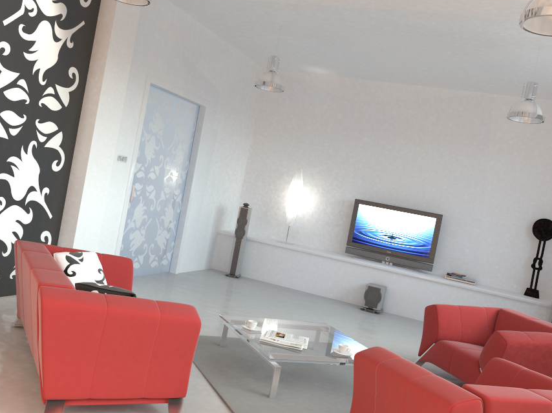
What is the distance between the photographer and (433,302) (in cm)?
820

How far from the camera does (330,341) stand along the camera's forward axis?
484 cm

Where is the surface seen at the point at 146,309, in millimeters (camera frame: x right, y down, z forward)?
(-736, 585, 3263)

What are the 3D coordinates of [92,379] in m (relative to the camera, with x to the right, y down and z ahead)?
(-1.02, 0.96, 3.18)

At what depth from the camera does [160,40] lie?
7008 millimetres

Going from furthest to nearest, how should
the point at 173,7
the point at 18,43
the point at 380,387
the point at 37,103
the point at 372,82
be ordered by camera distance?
the point at 372,82 → the point at 173,7 → the point at 37,103 → the point at 18,43 → the point at 380,387

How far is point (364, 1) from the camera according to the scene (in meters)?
5.19

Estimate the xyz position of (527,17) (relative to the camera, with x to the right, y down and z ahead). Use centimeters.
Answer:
(144, -108, 326)

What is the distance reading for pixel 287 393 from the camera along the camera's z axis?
422cm

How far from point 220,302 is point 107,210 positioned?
1724mm

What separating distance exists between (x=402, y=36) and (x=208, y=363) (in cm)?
433

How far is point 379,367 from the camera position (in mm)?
3067

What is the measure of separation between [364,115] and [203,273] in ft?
11.8

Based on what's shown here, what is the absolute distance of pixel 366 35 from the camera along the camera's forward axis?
6.86 m

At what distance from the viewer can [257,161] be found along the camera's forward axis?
32.5ft

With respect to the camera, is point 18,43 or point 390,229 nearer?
point 18,43

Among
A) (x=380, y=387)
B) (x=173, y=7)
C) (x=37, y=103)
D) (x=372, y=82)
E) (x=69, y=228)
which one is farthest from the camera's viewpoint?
(x=372, y=82)

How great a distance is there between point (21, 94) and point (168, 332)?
121 inches

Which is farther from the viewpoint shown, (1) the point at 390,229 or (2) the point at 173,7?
(1) the point at 390,229

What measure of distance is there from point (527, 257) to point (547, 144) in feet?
5.49

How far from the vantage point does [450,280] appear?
8276 millimetres

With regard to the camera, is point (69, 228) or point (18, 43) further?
point (69, 228)

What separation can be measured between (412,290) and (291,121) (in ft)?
11.4
